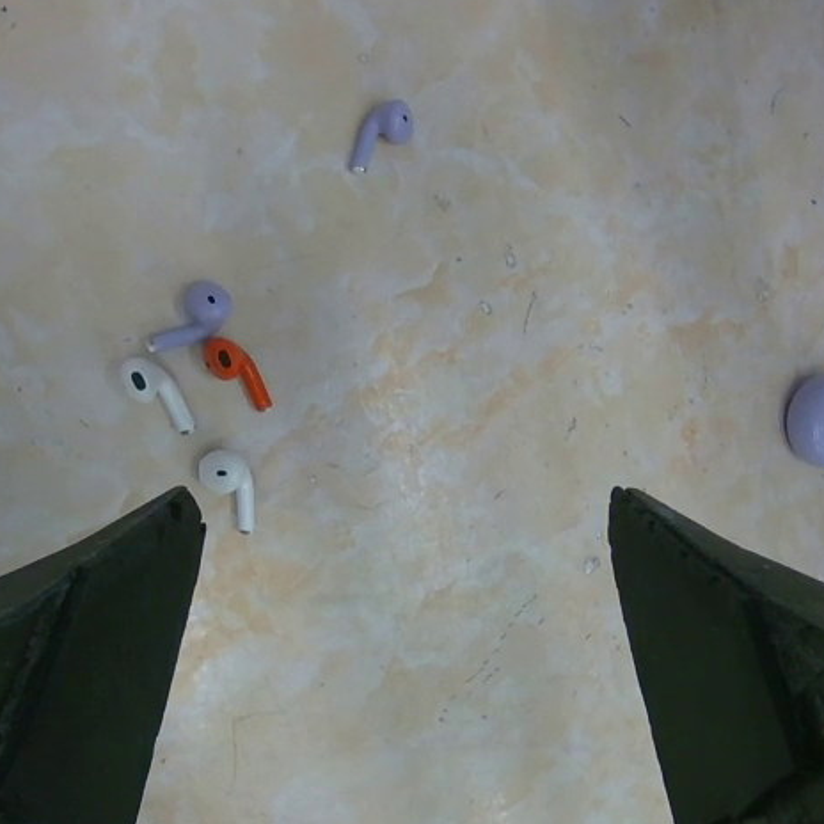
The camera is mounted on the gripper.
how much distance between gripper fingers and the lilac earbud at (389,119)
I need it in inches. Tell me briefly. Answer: About 6.9 in straight-line.
